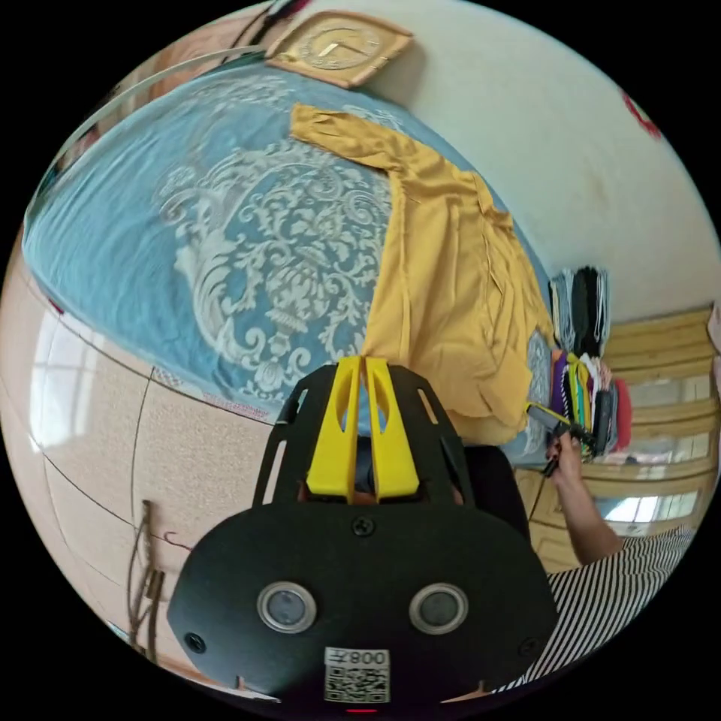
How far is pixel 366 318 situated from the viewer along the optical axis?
0.881 feet

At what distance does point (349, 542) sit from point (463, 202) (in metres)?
0.714

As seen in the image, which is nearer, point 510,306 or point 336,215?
point 336,215

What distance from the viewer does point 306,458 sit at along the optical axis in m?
0.069

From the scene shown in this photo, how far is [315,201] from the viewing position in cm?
24.8

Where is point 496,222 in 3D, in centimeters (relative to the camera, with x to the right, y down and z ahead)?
(45.2, -48.2, 52.1)

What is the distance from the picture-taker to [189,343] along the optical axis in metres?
0.174

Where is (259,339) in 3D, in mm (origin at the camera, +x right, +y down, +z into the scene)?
(-106, -28, 202)

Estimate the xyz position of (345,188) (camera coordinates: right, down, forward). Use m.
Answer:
(-0.027, -0.297, 0.278)

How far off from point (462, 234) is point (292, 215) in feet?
1.333

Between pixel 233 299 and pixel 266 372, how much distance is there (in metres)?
0.085

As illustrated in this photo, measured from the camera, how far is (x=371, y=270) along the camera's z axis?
0.928ft

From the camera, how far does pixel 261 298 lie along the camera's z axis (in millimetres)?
206

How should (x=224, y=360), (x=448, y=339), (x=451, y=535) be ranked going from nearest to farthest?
(x=451, y=535)
(x=224, y=360)
(x=448, y=339)

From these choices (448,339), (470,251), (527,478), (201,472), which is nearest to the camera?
(448,339)

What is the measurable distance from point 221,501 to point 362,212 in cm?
97.6

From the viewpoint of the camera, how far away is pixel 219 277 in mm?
183

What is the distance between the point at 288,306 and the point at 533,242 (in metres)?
1.356

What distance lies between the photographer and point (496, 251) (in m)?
0.517

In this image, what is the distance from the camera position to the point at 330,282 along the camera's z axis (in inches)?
9.78

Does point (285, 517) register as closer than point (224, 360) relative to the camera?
Yes

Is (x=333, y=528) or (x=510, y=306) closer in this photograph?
(x=333, y=528)

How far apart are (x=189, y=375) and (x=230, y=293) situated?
11.0cm
